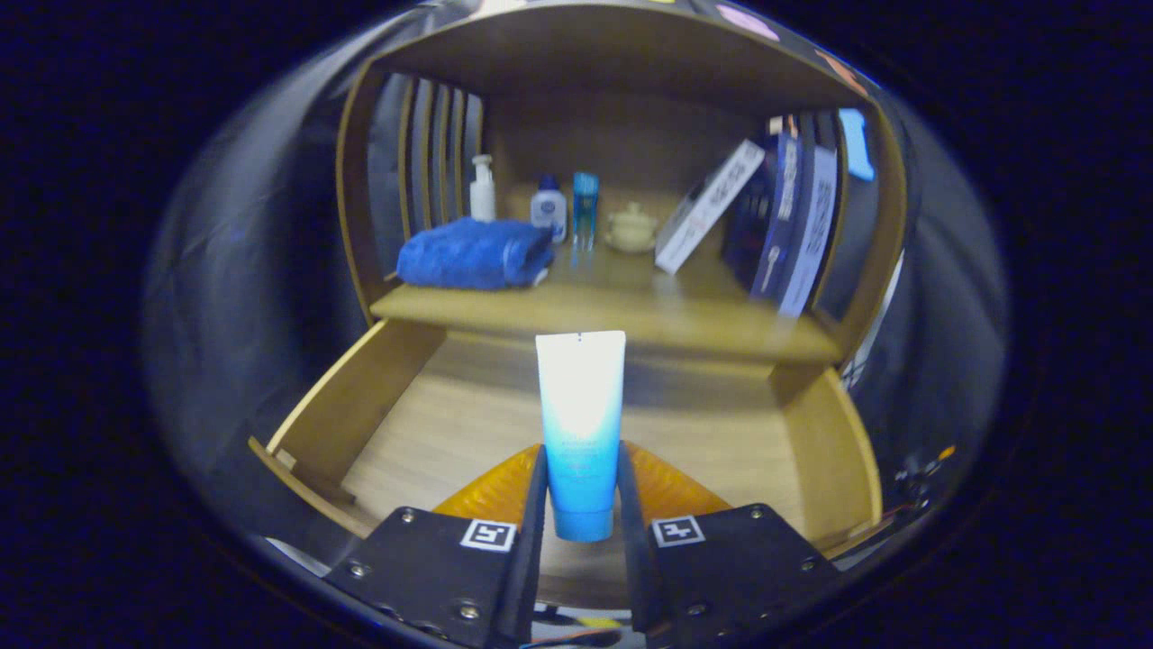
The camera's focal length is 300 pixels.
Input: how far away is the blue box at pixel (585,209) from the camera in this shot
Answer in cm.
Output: 40.4 cm
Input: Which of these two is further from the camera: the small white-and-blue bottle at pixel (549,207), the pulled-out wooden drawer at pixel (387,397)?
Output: The small white-and-blue bottle
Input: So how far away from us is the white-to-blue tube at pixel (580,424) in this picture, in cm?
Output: 11.9 cm
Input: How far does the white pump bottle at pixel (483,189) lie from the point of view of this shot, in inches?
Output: 15.4 in
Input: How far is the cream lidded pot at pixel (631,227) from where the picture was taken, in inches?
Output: 15.6 in
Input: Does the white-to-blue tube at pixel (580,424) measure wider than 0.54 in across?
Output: Yes
